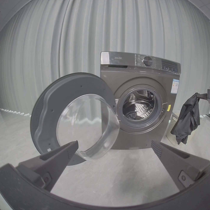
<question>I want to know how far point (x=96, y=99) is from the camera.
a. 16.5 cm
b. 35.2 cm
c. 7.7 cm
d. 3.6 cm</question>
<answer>b</answer>
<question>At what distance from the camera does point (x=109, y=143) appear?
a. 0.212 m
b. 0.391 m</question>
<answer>b</answer>
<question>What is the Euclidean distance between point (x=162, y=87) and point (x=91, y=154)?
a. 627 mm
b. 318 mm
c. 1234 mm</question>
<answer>a</answer>
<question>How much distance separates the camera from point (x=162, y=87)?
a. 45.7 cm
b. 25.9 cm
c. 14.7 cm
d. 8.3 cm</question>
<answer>a</answer>
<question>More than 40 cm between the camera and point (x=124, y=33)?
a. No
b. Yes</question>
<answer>b</answer>
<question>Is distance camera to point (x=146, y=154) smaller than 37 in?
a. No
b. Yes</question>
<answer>b</answer>
